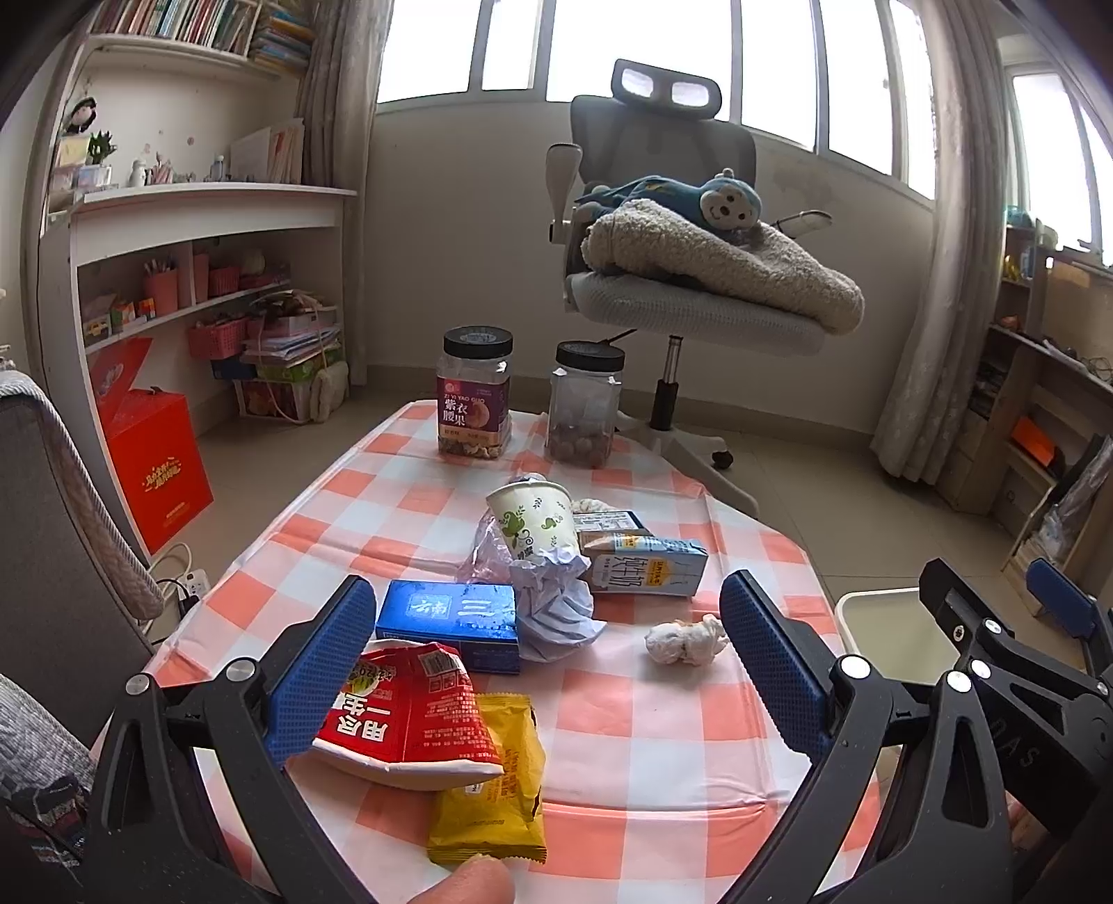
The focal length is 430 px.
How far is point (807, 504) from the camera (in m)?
1.06
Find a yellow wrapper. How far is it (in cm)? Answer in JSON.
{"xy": [492, 817], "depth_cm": 18.3}
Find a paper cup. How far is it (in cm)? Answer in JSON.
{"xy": [531, 510], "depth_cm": 35.7}
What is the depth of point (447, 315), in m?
1.39
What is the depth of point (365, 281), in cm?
134.1
